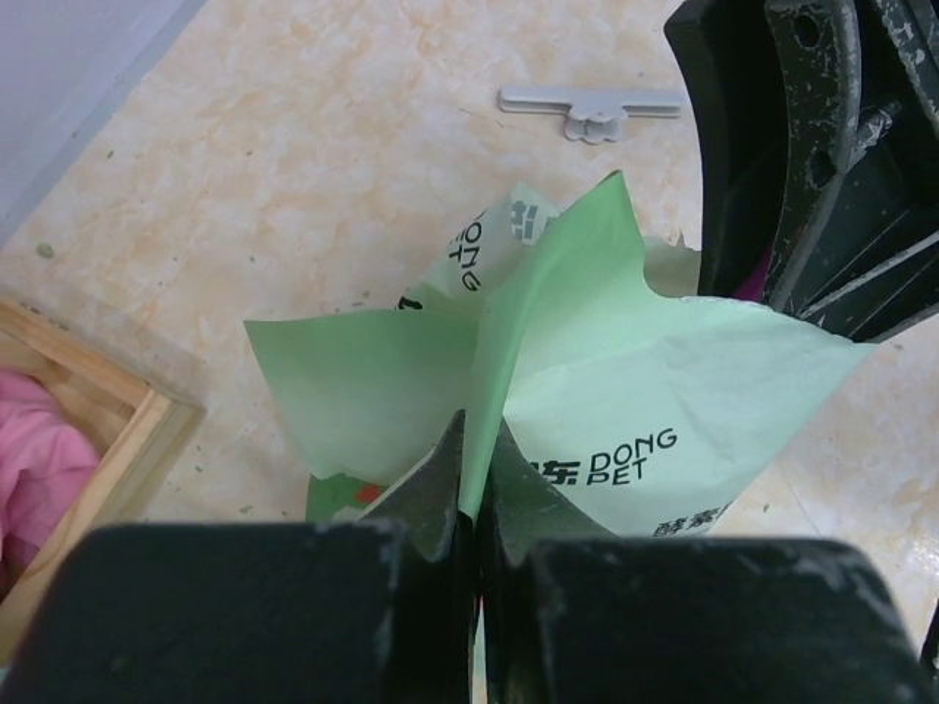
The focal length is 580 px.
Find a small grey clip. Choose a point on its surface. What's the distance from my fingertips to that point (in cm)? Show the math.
Where the fingertips would meet: at (480, 426), depth: about 14.9 cm
Small grey clip: at (597, 113), depth: about 45.1 cm
Ahead = object depth - fingertip depth = 45.1 - 14.9 = 30.2 cm
Right of the fingertips: about 9.5 cm
Down from the fingertips: about -20.8 cm
Total distance = sqrt(ahead^2 + right^2 + down^2) = sqrt(30.2^2 + 9.5^2 + (-20.8)^2) = 37.9 cm
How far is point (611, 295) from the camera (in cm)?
14.7
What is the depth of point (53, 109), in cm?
43.4
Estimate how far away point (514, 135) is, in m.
0.46
